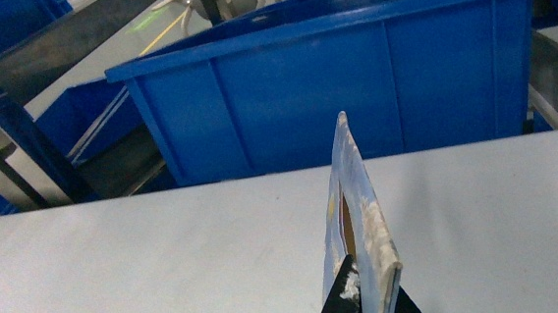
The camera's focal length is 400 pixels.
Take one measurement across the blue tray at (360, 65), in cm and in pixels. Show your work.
True size ≈ 43.4 cm
Endpoints: (136, 100), (530, 40)
Size in the image = √((530 - 136)² + (100 - 40)²) = 399 px
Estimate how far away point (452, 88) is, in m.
0.402
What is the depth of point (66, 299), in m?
0.359
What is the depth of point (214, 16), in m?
1.007
